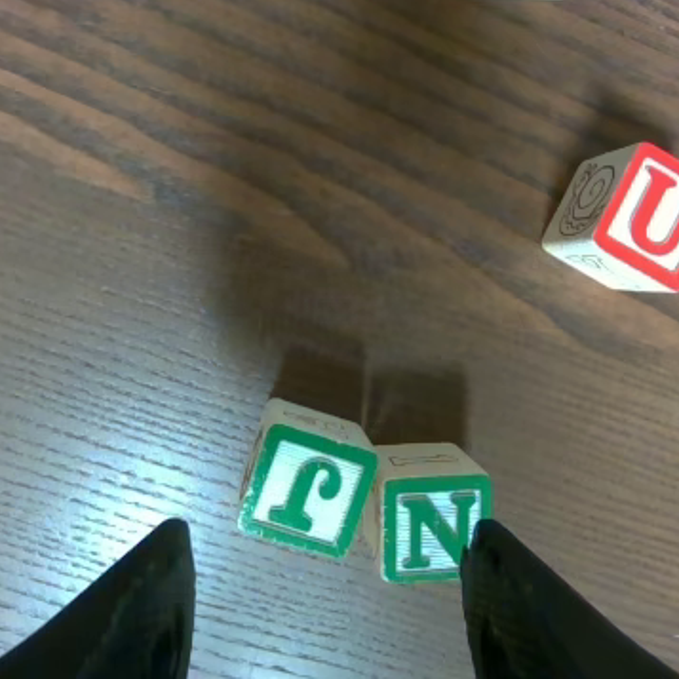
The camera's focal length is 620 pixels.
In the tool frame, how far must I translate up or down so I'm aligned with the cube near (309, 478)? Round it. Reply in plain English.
In the gripper's frame, the vertical correction needed to align with the cube near (309, 478) is 3 cm down.
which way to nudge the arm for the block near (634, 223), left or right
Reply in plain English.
For the block near (634, 223), it's right.
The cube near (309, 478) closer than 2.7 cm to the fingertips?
no
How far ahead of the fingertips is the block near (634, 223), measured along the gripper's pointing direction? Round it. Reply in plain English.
Close to 9 cm.
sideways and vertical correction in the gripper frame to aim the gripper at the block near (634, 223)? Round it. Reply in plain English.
Move 8 cm to the right and 3 cm up.
